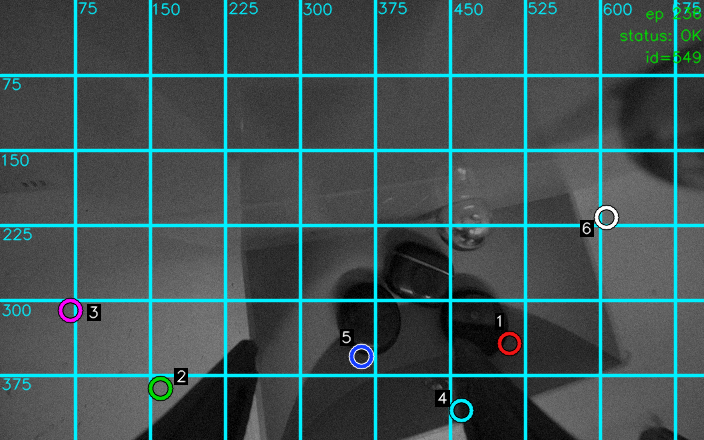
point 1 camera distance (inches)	7.9
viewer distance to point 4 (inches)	3.5
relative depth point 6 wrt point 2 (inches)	2.7
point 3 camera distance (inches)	7.9
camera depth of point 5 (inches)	8.1
